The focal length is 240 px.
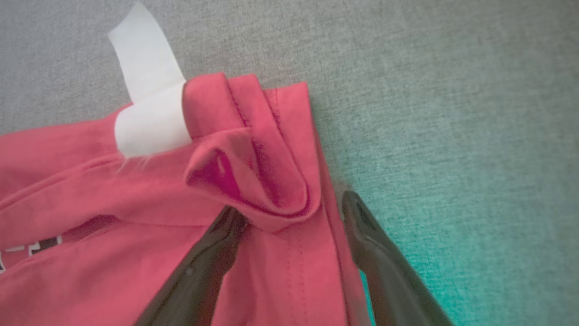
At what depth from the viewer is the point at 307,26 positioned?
0.113 meters

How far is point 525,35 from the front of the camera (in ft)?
0.305

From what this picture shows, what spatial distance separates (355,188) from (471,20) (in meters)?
0.084

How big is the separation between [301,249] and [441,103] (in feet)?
0.262

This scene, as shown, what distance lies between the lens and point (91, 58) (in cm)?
13.8

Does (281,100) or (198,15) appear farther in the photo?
(198,15)

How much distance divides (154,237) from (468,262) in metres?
0.127

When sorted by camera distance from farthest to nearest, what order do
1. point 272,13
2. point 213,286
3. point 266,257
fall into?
point 272,13
point 266,257
point 213,286

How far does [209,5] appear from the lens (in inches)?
5.03

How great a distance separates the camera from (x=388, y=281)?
0.208 ft

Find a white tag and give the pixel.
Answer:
(147, 118)

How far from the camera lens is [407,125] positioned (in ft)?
0.313

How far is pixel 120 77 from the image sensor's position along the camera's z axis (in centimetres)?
13.0

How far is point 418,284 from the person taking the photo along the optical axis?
6.1 centimetres

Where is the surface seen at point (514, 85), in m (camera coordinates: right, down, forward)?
(0.087, -0.030, 0.090)

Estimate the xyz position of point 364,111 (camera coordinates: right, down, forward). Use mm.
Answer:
(31, -21, 100)

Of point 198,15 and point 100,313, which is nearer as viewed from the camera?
point 100,313
